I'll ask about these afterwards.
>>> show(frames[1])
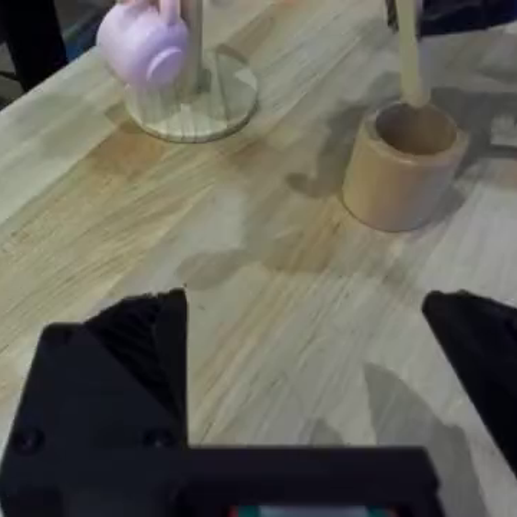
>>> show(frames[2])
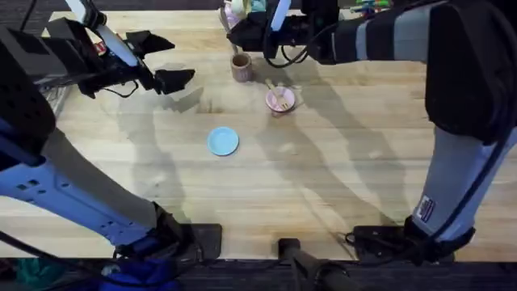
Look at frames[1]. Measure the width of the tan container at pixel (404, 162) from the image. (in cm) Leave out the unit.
5.7
